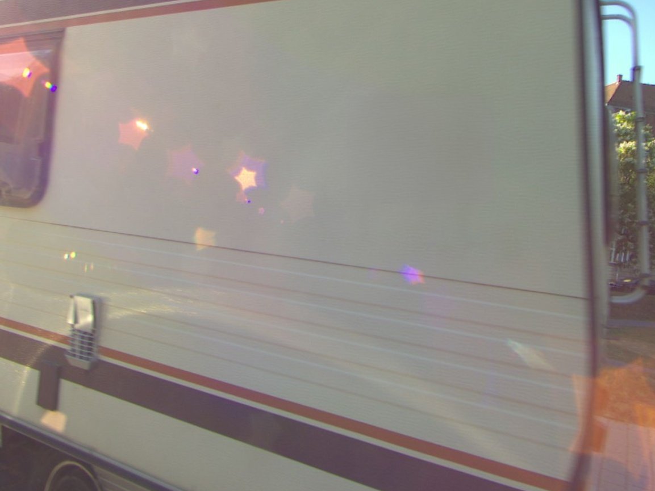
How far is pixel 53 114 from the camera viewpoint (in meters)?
2.04

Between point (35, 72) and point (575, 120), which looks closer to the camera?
point (575, 120)

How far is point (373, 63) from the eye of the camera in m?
1.22

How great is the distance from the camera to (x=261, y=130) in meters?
1.44

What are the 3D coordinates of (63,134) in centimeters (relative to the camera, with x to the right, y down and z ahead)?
(-97, -39, 202)

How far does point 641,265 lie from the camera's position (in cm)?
286

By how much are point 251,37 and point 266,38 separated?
9cm

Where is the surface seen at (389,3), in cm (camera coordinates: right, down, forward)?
(13, -49, 119)

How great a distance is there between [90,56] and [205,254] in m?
0.89

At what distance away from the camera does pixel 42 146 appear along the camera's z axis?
2.16 meters

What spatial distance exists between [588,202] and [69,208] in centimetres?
168

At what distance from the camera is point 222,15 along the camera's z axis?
1.56 meters

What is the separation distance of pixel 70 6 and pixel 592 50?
1779mm

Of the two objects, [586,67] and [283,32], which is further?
[283,32]

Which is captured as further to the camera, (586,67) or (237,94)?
(237,94)

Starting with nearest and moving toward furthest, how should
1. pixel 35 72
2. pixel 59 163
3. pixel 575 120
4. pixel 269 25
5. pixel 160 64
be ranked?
1. pixel 575 120
2. pixel 269 25
3. pixel 160 64
4. pixel 59 163
5. pixel 35 72

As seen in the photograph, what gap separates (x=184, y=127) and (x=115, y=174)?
1.21 ft

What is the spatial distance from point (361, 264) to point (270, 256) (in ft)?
0.90

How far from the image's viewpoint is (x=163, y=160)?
71.6 inches

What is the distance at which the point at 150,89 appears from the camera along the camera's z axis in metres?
1.84

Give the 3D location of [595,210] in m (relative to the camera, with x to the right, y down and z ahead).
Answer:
(0.51, -0.06, 1.08)

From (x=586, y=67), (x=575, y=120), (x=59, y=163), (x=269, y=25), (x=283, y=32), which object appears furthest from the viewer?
(x=59, y=163)

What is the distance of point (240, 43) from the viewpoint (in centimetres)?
156
